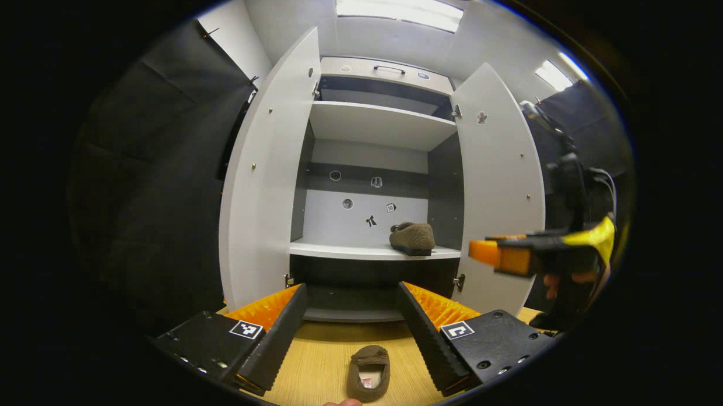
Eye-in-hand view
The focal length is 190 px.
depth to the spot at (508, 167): 33 cm
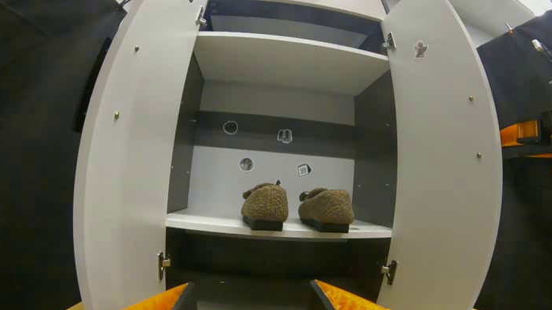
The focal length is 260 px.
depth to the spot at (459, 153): 35 cm
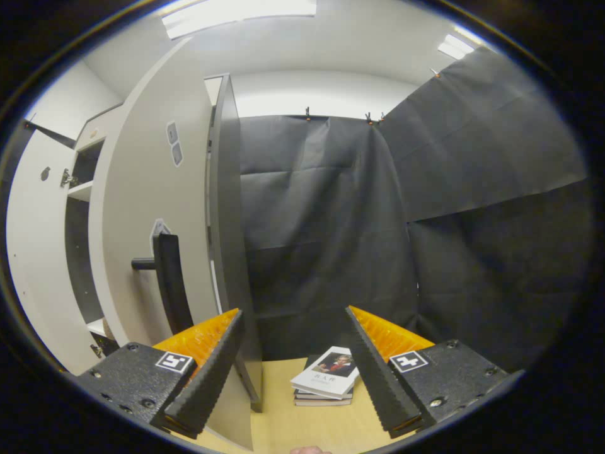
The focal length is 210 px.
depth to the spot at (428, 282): 84 cm
